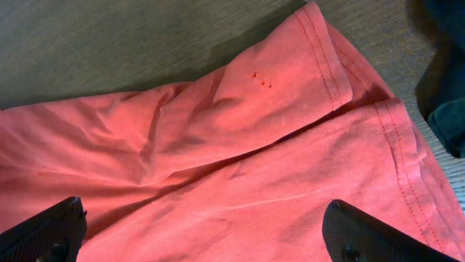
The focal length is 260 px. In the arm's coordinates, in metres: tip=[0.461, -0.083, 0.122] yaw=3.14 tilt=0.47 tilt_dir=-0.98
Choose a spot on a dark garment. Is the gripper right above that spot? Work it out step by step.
Dark garment: at (441, 0)
Where the gripper would land: (244, 155)
Offset right in the picture: about 0.122 m
Offset up in the picture: about 0.104 m
Picture right, in the arm's axes = (cos(yaw), sin(yaw)) = (cos(3.14), sin(3.14)) = (-1.000, 0.002)
Picture up, in the arm's axes = (-sin(yaw), cos(yaw)) = (-0.002, -1.000)
Move = offset right * picture right + offset up * picture up = 0.122 * (-1.000, 0.002) + 0.104 * (-0.002, -1.000) = (-0.122, -0.104) m
New position = tip + move = (0.461, -0.083) + (-0.122, -0.104) = (0.339, -0.187) m
Length of the move = sqrt((-0.122)^2 + (-0.104)^2) = 0.160 m
Lined up (within 0.02 m)? 0.160 >= 0.02, so no
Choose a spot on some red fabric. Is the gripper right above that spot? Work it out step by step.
Red fabric: at (207, 164)
Where the gripper would land: (244, 155)
Offset right in the picture: about -0.034 m
Offset up in the picture: about -0.013 m
Picture right, in the arm's axes = (cos(yaw), sin(yaw)) = (cos(3.14), sin(3.14)) = (-1.000, 0.002)
Picture up, in the arm's axes = (-sin(yaw), cos(yaw)) = (-0.002, -1.000)
Move = offset right * picture right + offset up * picture up = -0.034 * (-1.000, 0.002) + (-0.013) * (-0.002, -1.000) = (0.034, 0.013) m
New position = tip + move = (0.461, -0.083) + (0.034, 0.013) = (0.495, -0.070) m
Length of the move = sqrt(0.034^2 + 0.013^2) = 0.036 m
Lined up (within 0.02 m)? 0.036 >= 0.02, so no
